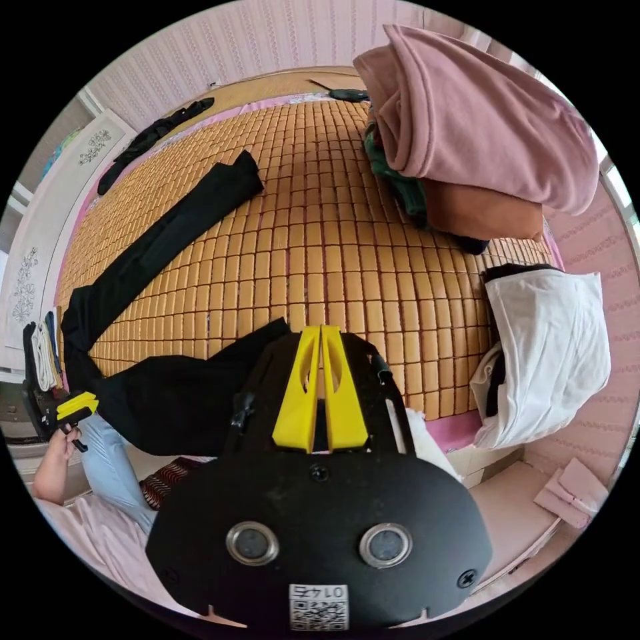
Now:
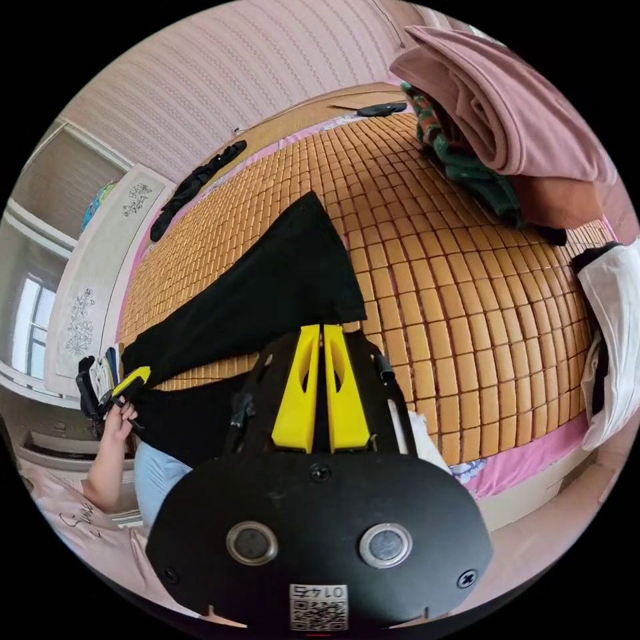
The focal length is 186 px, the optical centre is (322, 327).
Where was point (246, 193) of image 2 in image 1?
[192, 156]
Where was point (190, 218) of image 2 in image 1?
[137, 174]
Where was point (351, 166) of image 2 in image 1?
[292, 146]
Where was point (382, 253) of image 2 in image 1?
[286, 235]
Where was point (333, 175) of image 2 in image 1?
[272, 152]
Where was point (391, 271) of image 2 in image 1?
[288, 254]
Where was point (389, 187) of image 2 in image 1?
[316, 173]
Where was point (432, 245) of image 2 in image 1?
[333, 234]
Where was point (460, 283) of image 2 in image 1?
[348, 271]
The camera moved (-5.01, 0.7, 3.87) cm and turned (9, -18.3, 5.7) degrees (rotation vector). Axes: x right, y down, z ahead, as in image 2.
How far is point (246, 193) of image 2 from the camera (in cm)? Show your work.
In image 1: (192, 156)
Lens distortion: too large to triangulate
Estimated depth ≈ 36.6 cm
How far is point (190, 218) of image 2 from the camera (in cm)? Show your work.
In image 1: (137, 174)
Lens distortion: too large to triangulate
Estimated depth ≈ 49.8 cm
